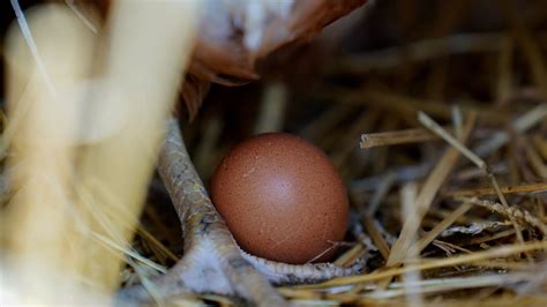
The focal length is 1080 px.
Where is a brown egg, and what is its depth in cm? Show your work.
Location: (282, 199)
Edges: (227, 155), (334, 249)
Span in the image = √((334 - 227)² + (249 - 155)²) = 142 px
Real span ≈ 4.6 cm
Distance from the camera = focal length · real span / span in the image = 1080 · 4.6 / 142 = 35.0 cm
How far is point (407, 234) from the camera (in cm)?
35.2
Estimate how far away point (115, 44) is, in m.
0.354
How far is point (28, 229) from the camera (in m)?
0.332
